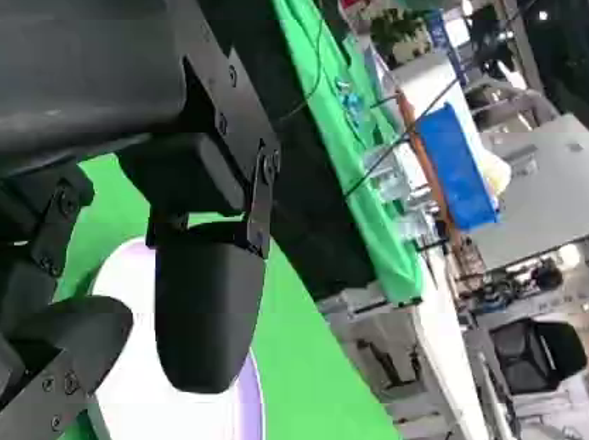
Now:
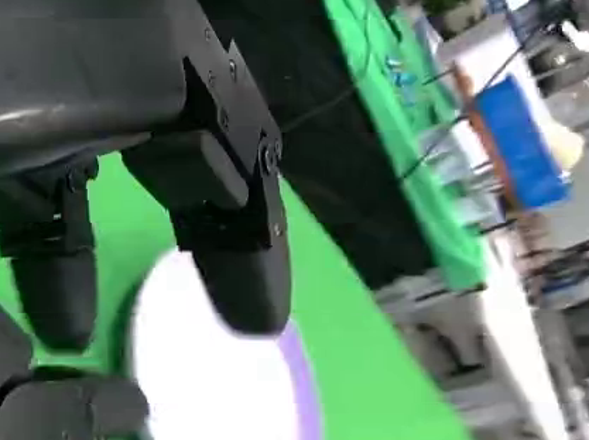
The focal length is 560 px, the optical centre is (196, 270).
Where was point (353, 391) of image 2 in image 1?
[295, 391]
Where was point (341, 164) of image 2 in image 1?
[290, 178]
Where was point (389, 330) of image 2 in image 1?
[331, 338]
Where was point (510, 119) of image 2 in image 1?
[447, 142]
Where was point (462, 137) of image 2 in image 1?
[403, 158]
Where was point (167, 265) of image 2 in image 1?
[122, 254]
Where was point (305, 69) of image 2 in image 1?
[260, 85]
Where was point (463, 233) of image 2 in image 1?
[402, 248]
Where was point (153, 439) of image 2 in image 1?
[105, 418]
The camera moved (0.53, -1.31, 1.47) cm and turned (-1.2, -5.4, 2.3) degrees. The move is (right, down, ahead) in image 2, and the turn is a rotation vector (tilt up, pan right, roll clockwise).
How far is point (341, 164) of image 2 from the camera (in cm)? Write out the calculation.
Same point in image 1: (290, 178)
Lens distortion: small
With the camera's turn undone = (290, 178) rotated by (1.2, 5.4, -2.3) degrees = (342, 159)
Parallax in y = 159 − 164 = -5 px, too small to triangulate
Depth ≈ 109.6 cm
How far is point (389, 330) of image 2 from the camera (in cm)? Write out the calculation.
Same point in image 1: (331, 338)
Lens distortion: small
With the camera's turn undone = (331, 338) rotated by (1.2, 5.4, -2.3) degrees = (390, 321)
Parallax in y = 321 − 330 = -9 px, too small to triangulate
Depth ≈ 76.0 cm
